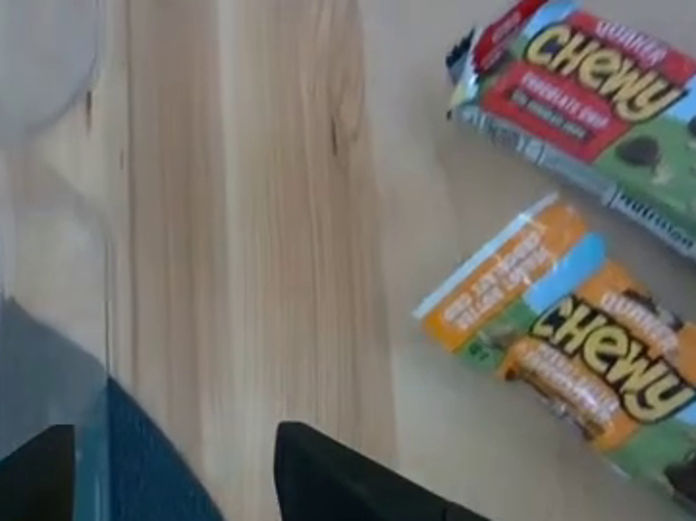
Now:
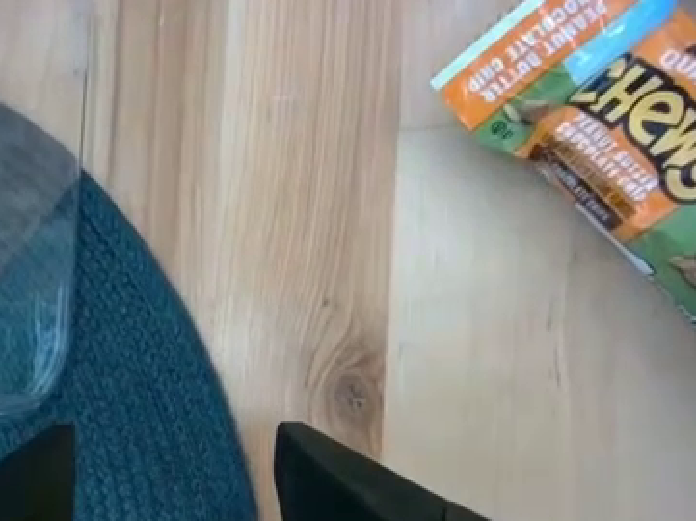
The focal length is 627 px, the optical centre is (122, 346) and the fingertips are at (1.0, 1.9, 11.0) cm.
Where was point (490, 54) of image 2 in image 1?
[459, 291]
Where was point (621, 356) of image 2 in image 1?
out of view
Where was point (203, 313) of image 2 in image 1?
[231, 508]
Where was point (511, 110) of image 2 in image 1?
[484, 336]
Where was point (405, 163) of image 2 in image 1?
[400, 374]
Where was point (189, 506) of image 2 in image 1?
out of view
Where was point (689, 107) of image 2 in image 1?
[632, 340]
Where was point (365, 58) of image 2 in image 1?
[352, 282]
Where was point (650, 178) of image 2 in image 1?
[611, 401]
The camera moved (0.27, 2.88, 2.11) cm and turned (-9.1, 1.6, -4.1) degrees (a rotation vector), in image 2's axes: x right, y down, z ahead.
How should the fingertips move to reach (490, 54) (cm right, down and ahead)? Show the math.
Match in image 1: (459, 291)
Lens distortion: small
With the camera's turn undone = (459, 291) rotated by (9.1, -1.6, 4.1) degrees = (451, 214)
Disparity in y = 214 − 54 = 160 px
Pixels from centre = 214 − 346 = -132 px
Depth = (focal length × move down − pixels from centre × move ahead) / disparity = (627 × 2.88 − (-132) × 2.11) / 160 = (1805.76 − (-278.52)) / 160 = 2084.28 / 160 = 13.0 cm
Right of the camera = (x − centre x) × depth / focal length = (490 − 122) × 13.0 / 627 = 7.6 cm
Down from the camera = (y − centre y) × depth / focal length = (54 − 346) × 13.0 / 627 = -6.1 cm
From the fingertips = (right, down, depth) − fingertips = (7.6, -6.1, 13.0) − (1.0, 1.9, 11.0) = (6.6, -8.0, 2.0) cm
Would the fingertips close on that exact spot? no
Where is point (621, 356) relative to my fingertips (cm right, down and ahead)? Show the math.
Match in image 1: out of view, so can't triangulate
Depth ≈ 12.6 cm
Right of the camera ≈ 10.2 cm
Down from the camera ≈ 0.2 cm
From the fingertips = (right, down, depth) − fingertips = (10.2, 0.2, 12.6) − (1.0, 1.9, 11.0) = (9.2, -1.7, 1.6) cm
Would the fingertips close on that exact spot? no
